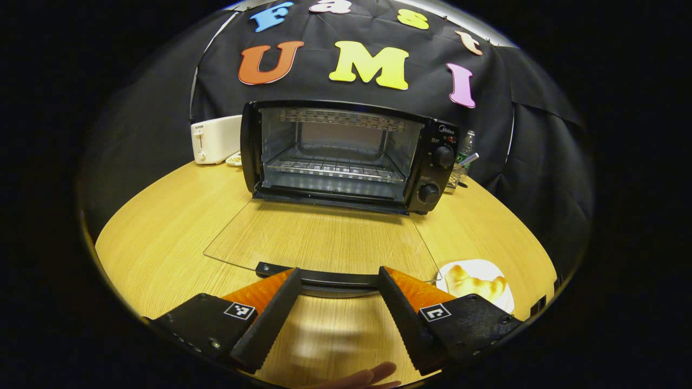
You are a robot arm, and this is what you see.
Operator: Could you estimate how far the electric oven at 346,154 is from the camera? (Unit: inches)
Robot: 16 inches
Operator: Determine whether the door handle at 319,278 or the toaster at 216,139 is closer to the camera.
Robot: the door handle
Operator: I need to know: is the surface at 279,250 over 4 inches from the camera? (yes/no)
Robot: yes
